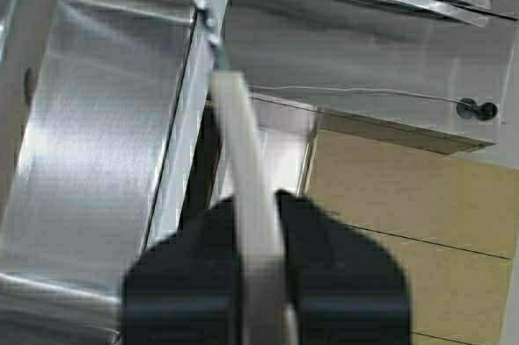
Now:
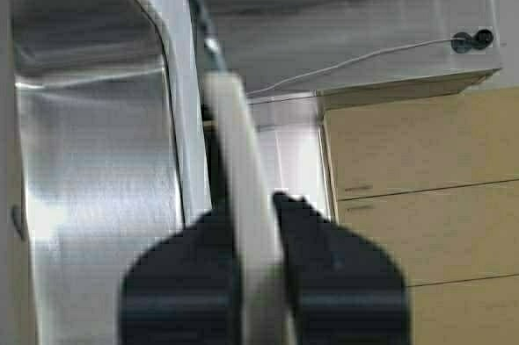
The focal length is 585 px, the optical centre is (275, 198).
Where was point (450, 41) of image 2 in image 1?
[456, 103]
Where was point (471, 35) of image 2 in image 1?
[478, 104]
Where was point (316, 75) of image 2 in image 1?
[322, 92]
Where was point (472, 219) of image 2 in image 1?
[424, 275]
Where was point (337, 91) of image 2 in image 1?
[337, 114]
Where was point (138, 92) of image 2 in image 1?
[158, 38]
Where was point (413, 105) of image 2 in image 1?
[403, 151]
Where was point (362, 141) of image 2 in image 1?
[345, 170]
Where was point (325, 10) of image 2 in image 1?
[351, 36]
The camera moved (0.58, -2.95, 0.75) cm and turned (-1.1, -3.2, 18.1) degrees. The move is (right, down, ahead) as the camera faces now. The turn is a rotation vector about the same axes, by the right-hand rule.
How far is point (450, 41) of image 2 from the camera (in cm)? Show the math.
Same point in image 1: (456, 103)
Lens distortion: small
With the camera's turn undone = (456, 103) rotated by (1.1, 3.2, -18.1) degrees = (451, 32)
Disparity in y = 32 - 41 = -9 px, too small to triangulate
Depth: about 175.9 cm
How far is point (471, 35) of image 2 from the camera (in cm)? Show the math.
Same point in image 1: (478, 104)
Lens distortion: small
With the camera's turn undone = (478, 104) rotated by (1.1, 3.2, -18.1) degrees = (473, 26)
Disparity in y = 26 - 35 = -9 px, too small to triangulate
Depth: about 173.8 cm
